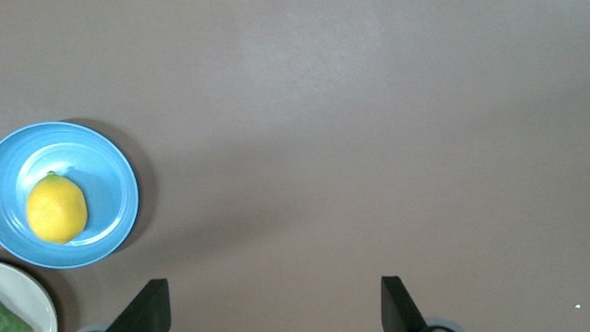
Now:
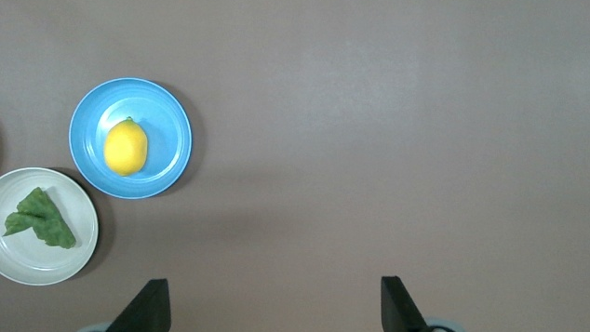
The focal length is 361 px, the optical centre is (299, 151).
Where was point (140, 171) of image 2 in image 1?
[86, 230]
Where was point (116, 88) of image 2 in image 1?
[24, 140]
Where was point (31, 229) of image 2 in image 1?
out of view
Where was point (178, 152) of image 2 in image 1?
[124, 194]
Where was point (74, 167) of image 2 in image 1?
[1, 249]
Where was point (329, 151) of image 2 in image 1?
[301, 146]
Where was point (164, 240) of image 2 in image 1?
hidden
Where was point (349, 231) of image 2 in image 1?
[346, 229]
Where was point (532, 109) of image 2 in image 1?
[516, 39]
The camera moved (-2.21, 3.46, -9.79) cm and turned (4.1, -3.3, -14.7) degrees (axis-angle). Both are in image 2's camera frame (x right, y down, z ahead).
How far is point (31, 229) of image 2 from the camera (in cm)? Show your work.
In image 1: out of view, so can't triangulate
Depth ≈ 60.8 cm
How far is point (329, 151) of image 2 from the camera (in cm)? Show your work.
In image 1: (301, 146)
Lens distortion: small
With the camera's turn undone = (301, 146) rotated by (-4.1, 3.3, 14.7) degrees = (320, 175)
Disparity in y = 175 − 151 = 24 px
Pixels from centre = 175 − 151 = 24 px
Depth = (focal length × move down − pixels from centre × move ahead) / disparity = (361 × 3.46 − 24 × (-9.79)) / 24 = (1249.06 − (-234.96)) / 24 = 1484.02 / 24 = 61.8 cm
